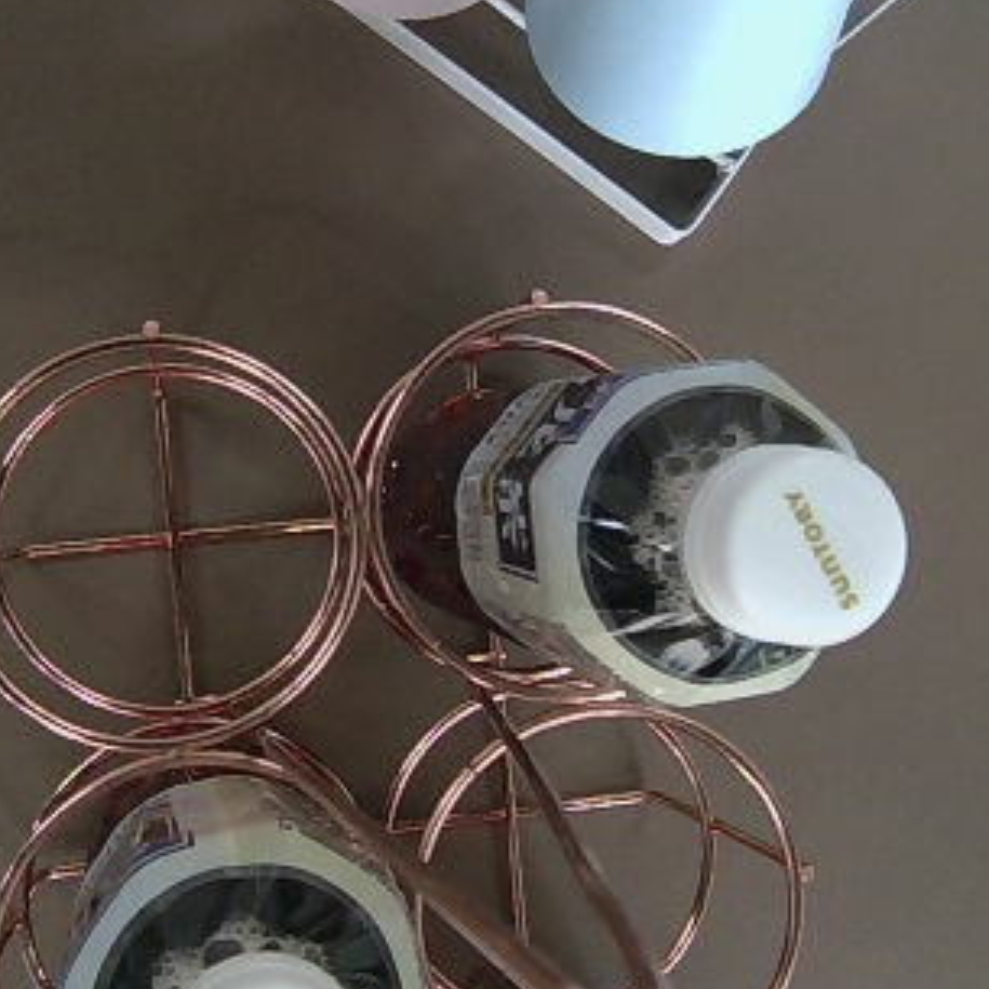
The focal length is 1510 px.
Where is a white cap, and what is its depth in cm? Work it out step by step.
Pixel: (796, 530)
Edge pixels: (685, 546), (906, 546)
Size in pixels = 906 - 685 = 221 px
Actual size: about 3.3 cm
Distance = focal length * actual size / size in pixels = 1510 * 3.3 / 221 = 22.5 cm
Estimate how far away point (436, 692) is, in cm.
43.6
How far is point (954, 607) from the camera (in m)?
0.459
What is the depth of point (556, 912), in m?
0.439
